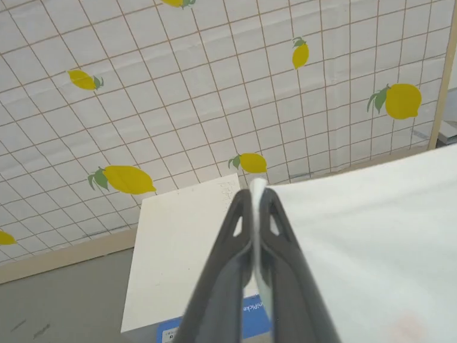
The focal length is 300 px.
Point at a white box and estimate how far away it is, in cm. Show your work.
Pixel: (186, 254)
Opposite edges: (129, 338), (195, 185)
Apparent size = √((195 − 129)² + (338 − 185)²) = 167 px
Physical size ≈ 31.4 cm
Distance from the camera = focal length × physical size ÷ apparent size = 300 × 31.4 ÷ 167 = 56.4 cm
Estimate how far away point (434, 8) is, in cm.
50.2
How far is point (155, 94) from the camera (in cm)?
52.0
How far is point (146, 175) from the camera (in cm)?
62.4
